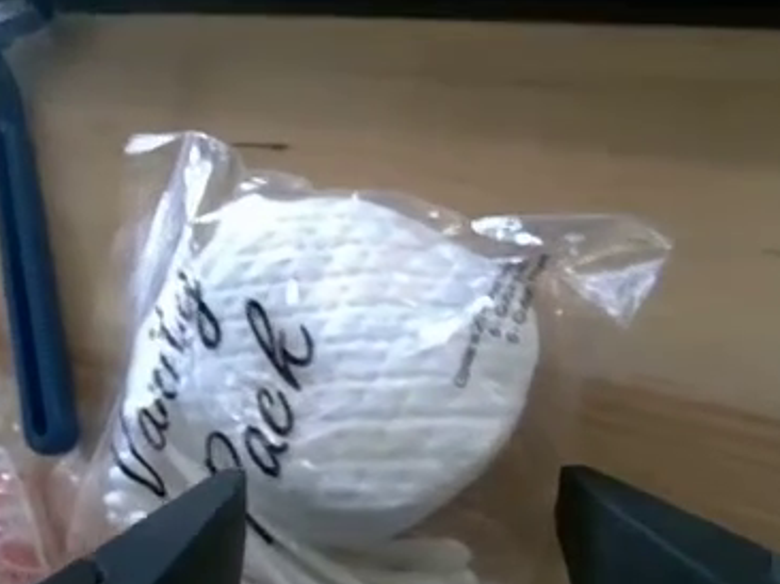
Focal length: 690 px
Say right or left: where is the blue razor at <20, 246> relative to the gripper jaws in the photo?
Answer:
left
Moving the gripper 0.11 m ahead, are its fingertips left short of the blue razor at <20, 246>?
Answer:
no
